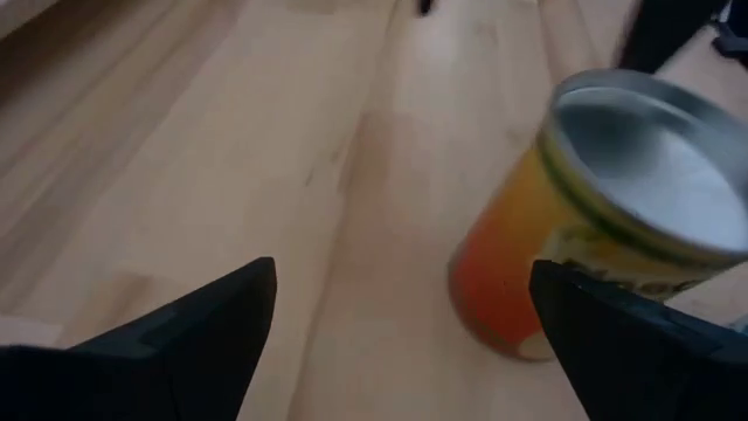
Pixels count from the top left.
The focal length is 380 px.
**State the distance between the gripper fingertips and the can near 616,204. Report lengths in centimeters. Leave out the unit.**
6

**my fingertips and the shiny lid near 656,146, less than 20 centimetres apart?**
Yep.

